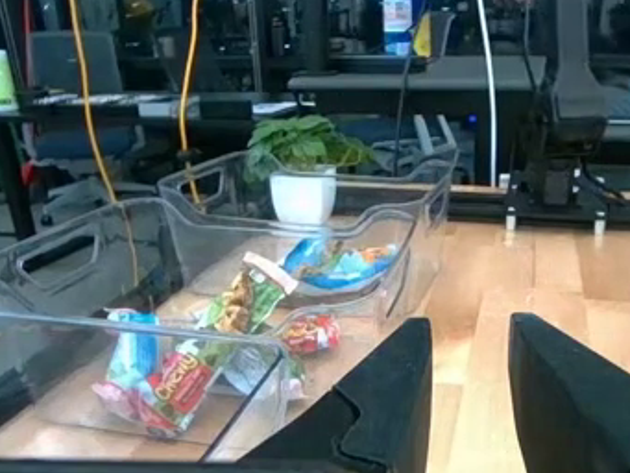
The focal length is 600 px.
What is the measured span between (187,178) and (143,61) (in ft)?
11.38

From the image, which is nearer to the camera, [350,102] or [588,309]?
[588,309]

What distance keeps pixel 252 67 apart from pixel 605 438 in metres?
3.52

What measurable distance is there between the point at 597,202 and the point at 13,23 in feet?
13.27

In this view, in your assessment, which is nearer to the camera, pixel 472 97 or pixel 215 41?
pixel 472 97

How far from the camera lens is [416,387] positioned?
0.07 m

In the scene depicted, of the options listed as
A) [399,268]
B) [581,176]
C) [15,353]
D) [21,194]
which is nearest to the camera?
[15,353]

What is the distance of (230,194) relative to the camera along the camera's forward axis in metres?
0.70

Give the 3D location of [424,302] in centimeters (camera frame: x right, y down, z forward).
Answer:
(10.1, 6.0, 54.1)

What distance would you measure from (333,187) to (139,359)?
43.8cm

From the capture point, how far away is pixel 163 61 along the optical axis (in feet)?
11.83

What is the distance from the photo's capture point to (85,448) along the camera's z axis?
39.2 cm

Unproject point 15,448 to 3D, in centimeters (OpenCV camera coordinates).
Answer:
(-18.1, 13.0, 39.6)

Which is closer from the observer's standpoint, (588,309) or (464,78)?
(588,309)

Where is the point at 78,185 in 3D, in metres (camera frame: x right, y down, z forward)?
(-1.270, -0.278, 3.499)

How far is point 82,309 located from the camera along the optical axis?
50.5cm

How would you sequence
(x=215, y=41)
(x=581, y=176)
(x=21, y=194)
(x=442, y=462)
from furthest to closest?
(x=215, y=41), (x=21, y=194), (x=581, y=176), (x=442, y=462)

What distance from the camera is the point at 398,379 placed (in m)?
0.08

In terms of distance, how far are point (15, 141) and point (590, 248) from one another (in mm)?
2764

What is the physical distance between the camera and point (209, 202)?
0.65m

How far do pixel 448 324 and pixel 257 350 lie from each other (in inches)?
9.39

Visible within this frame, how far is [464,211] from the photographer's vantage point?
761mm

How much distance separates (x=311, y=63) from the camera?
4.047 feet
